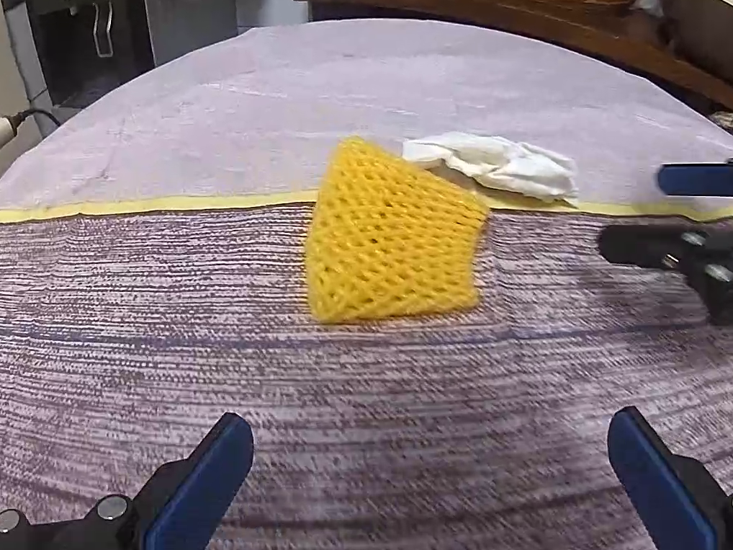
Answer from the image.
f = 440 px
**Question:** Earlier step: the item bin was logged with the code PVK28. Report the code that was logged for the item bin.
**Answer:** The item bin's code was PVK28.

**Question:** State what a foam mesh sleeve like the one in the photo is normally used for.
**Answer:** Cushioning fruit

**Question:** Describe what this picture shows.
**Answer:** A yellow foam net and a crumpled white tissue lie on a cloth-covered round table, with dark and blue gripper parts at the edges of the view.

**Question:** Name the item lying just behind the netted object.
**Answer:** A crumpled white tissue

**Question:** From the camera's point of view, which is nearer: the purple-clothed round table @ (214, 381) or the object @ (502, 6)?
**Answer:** the purple-clothed round table

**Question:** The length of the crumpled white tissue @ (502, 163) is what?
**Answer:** 0.100 metres

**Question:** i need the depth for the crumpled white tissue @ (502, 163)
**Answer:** 0.233 metres

